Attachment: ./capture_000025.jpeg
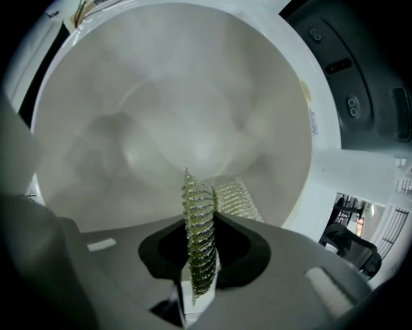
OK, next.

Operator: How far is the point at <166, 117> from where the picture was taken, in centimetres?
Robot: The distance from the camera to the point at <166, 117> is 13.0 cm.
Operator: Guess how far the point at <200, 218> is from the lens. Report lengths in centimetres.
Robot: The image puts the point at <200, 218> at a depth of 8.3 cm.
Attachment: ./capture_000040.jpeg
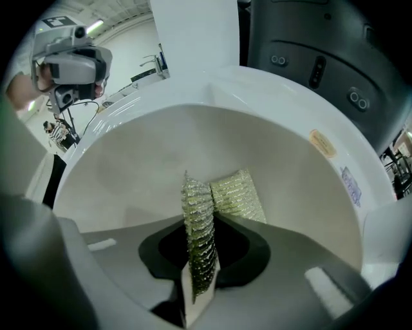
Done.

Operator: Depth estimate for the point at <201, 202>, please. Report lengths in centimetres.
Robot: The image puts the point at <201, 202> at a depth of 8.8 cm.
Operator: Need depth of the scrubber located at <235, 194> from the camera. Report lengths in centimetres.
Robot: From the viewpoint of this photo, the scrubber located at <235, 194> is 10.6 cm away.
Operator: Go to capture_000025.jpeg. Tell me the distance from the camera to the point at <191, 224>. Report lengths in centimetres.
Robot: The point at <191, 224> has a depth from the camera of 7.7 cm.
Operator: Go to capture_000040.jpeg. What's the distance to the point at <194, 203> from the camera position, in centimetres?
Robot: The z-distance from the camera to the point at <194, 203> is 8.3 cm.
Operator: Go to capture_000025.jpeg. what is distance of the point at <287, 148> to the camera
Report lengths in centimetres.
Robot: The distance between the lens and the point at <287, 148> is 10.1 cm.
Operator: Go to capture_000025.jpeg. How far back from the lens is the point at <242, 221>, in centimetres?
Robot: Seen from the camera, the point at <242, 221> lies at a depth of 7.6 cm.
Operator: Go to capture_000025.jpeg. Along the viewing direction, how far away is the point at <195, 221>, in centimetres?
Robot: The point at <195, 221> is at a depth of 8.0 cm.
